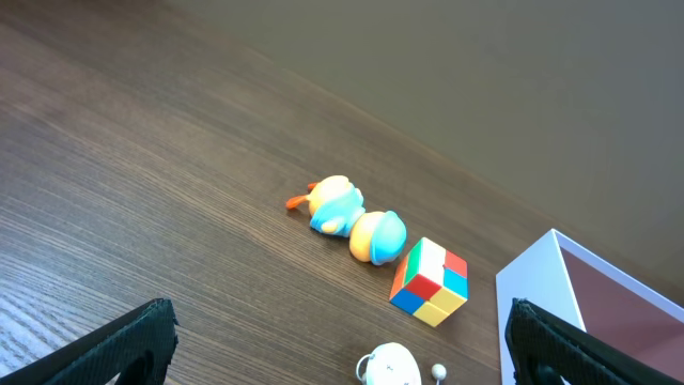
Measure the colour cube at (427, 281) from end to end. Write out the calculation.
Real span ≈ 6.5 cm
Edges: (400, 265), (462, 302)
Span in the image = √((462 - 400)² + (302 - 265)²) = 72 px
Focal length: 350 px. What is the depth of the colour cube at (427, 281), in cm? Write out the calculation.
Depth = focal length · real span / span in the image = 350 · 6.5 / 72 = 31.6 cm
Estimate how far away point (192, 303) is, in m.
0.242
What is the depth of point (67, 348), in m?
0.066
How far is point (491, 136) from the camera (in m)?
0.600
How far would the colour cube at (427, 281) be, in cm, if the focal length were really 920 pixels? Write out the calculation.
Depth = focal length · real span / span in the image = 920 · 6.5 / 72 = 83.1 cm
